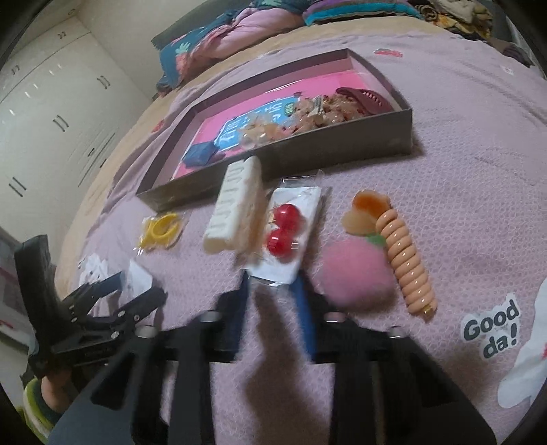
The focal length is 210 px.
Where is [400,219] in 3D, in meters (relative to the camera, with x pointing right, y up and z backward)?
(0.072, 0.003, -0.102)

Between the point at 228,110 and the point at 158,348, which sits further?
the point at 228,110

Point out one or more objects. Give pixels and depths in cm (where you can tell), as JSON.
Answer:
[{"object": "red cherry earring card", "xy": [287, 240], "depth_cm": 12.1}, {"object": "orange spiral hair tie", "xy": [407, 260]}, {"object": "pink pompom", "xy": [356, 273], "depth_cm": 9.2}]

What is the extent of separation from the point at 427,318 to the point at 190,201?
0.764ft

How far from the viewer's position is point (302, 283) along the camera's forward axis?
10.4 centimetres

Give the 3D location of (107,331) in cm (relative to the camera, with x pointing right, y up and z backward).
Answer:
(-12.3, -8.0, -10.5)

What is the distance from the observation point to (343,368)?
49 mm

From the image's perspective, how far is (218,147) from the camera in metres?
0.234

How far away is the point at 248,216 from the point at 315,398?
0.120 m

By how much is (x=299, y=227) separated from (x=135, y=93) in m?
3.039

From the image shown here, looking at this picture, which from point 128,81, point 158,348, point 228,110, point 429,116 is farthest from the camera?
point 128,81

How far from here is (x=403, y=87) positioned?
174mm

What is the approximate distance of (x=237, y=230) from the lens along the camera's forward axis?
4.93 inches

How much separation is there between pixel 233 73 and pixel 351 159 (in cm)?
50.3

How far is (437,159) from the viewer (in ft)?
0.390

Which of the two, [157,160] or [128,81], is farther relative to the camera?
[128,81]

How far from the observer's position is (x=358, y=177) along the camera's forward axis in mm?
145

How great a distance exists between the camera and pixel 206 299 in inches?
5.78
